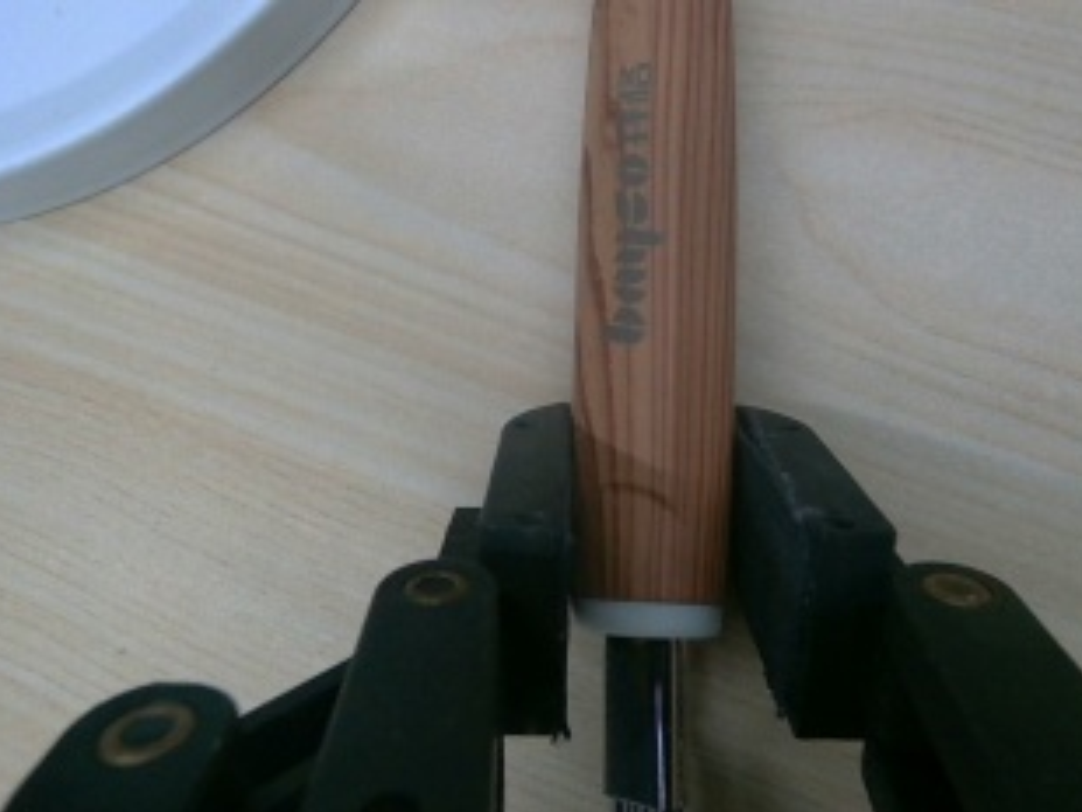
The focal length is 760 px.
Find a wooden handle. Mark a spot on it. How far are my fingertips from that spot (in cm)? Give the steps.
Where the fingertips would meet: pixel (643, 463), depth ~ 11.2 cm
Wooden handle: pixel (653, 295), depth ~ 8.5 cm
Ahead = object depth - fingertip depth = 8.5 - 11.2 = -2.7 cm
Right of the fingertips ~ -0.1 cm
Down from the fingertips ~ -2.0 cm
Straight-line distance = sqrt(ahead**2 + right**2 + down**2) = sqrt((-2.7)**2 + (-0.1)**2 + (-2.0)**2) = 3.4 cm
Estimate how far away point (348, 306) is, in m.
0.124
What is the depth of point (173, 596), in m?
0.124
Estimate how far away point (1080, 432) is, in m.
0.107
